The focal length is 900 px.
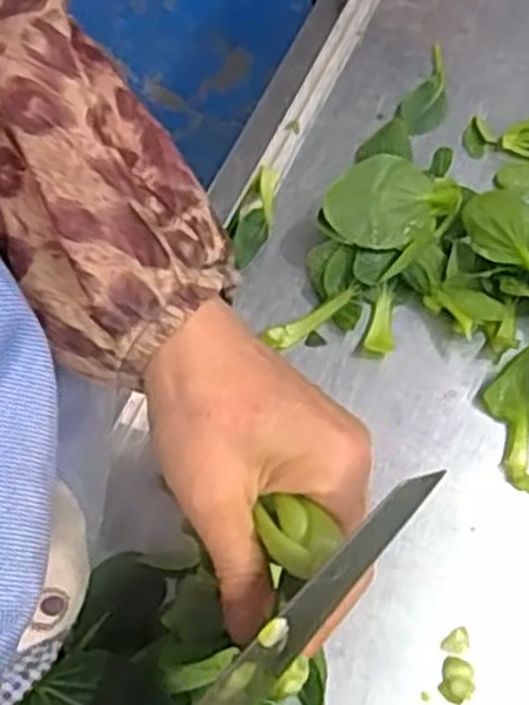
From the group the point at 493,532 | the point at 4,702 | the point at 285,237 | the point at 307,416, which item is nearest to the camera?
the point at 307,416

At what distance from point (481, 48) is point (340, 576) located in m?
0.397

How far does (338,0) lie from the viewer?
0.548 m

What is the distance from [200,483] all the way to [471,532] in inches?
7.82

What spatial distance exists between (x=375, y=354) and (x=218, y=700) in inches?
9.07

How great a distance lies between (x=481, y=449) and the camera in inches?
18.01

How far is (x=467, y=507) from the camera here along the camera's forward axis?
448 millimetres

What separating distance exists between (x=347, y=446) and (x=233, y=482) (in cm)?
3.9

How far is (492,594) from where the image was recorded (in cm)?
43.5

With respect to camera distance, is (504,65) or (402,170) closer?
(402,170)

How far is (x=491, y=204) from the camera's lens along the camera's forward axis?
471 millimetres

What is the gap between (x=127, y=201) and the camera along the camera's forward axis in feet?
0.984

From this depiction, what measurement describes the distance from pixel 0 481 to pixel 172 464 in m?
0.054

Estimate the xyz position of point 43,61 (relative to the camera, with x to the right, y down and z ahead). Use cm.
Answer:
(-7.2, -9.5, 30.0)

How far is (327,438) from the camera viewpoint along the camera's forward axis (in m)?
0.299

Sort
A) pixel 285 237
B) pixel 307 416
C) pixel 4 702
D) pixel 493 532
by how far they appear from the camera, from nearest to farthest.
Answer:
pixel 307 416 → pixel 4 702 → pixel 493 532 → pixel 285 237

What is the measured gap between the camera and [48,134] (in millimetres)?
295

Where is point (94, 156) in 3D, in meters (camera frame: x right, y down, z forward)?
(-0.056, -0.065, 0.302)

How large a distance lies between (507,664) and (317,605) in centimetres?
19.4

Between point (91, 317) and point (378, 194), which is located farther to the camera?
point (378, 194)

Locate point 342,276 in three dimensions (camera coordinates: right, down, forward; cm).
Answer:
(4.1, -4.0, 47.4)

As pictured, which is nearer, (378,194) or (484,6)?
(378,194)

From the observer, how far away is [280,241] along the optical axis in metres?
0.514
